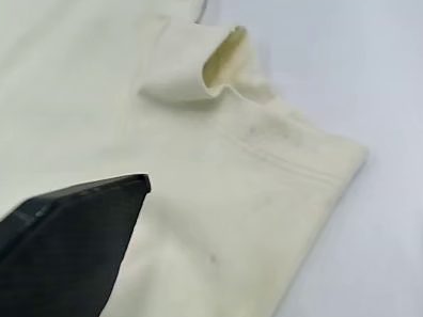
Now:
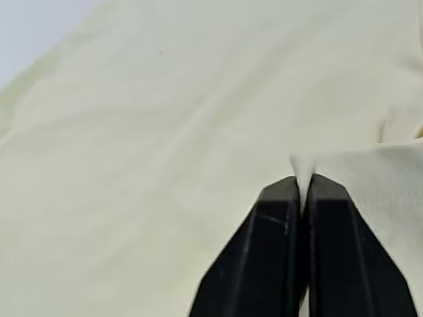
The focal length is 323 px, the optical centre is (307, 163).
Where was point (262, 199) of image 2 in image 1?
on the gripper
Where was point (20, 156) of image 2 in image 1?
out of view
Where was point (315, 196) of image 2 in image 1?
on the gripper
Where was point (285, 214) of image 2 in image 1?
on the gripper
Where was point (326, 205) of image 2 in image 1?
on the gripper
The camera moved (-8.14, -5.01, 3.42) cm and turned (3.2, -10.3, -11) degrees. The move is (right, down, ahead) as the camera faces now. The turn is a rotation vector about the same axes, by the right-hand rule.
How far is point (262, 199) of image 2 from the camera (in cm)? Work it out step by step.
Same point in image 1: it moves with the camera, so can't triangulate
Depth by eye ≈ 7.9 cm
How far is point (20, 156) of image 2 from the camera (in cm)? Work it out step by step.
Same point in image 1: out of view, so can't triangulate
Depth by eye ≈ 22.8 cm
